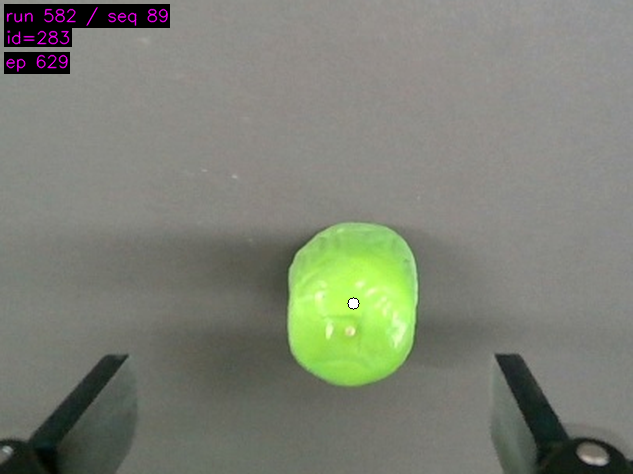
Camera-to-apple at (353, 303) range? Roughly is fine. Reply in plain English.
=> From where the picture was taken, the apple at (353, 303) is about 26 cm away.
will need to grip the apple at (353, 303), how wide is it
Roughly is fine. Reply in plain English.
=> The apple at (353, 303) is roughly 6 cm across.
